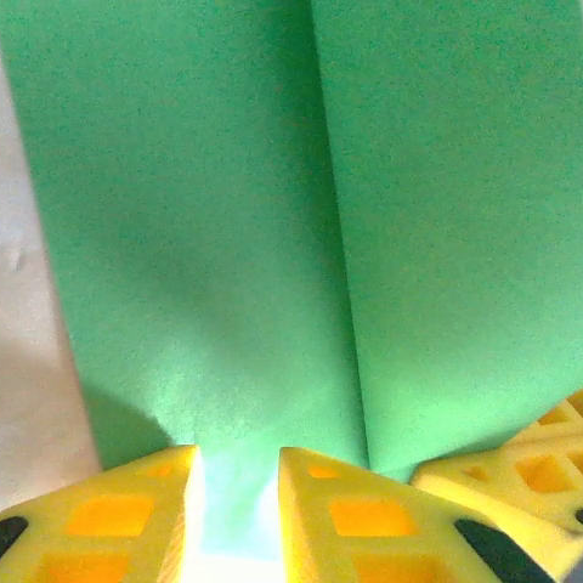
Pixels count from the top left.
Sideways move to line up with the green paper at (x=173, y=124), please. In centimeters, please. Digits only. Positive means right.
Answer:
-1.0
Homework: given the wrist camera view, must the robot's hand move up or down to point directly at the green paper at (x=173, y=124)?
Answer:
up
How far away does the green paper at (x=173, y=124) sit from the point where this was shot (centimeters)? Digits only.
Answer:
6.7
